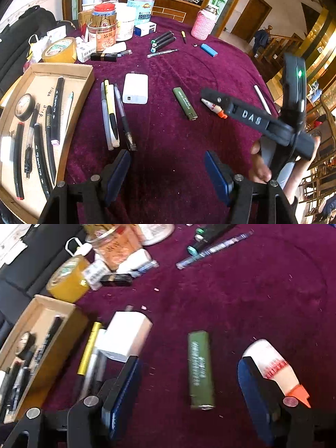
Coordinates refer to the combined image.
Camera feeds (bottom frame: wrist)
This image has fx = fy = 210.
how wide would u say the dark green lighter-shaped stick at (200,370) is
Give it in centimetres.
2.1 centimetres
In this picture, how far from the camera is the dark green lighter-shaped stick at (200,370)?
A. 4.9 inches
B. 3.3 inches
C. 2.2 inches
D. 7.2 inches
D
